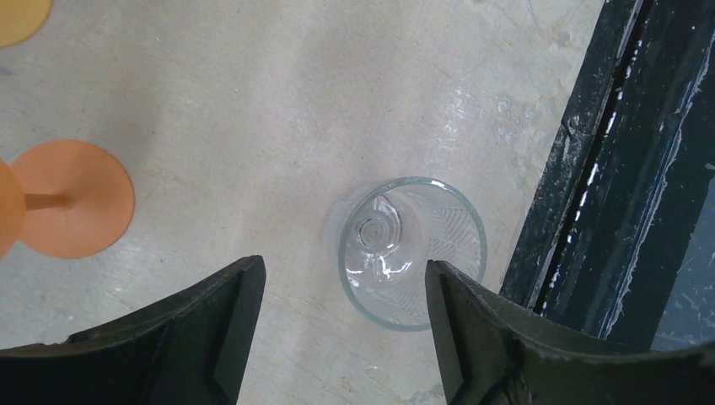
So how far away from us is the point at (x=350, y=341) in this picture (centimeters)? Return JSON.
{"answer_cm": 26.7}
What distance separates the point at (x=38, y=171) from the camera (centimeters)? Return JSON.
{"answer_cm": 22.2}
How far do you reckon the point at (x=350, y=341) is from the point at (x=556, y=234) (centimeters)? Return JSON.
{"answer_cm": 18.7}
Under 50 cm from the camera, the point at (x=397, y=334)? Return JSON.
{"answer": true}
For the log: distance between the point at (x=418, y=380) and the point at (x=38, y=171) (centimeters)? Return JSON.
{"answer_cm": 29.5}
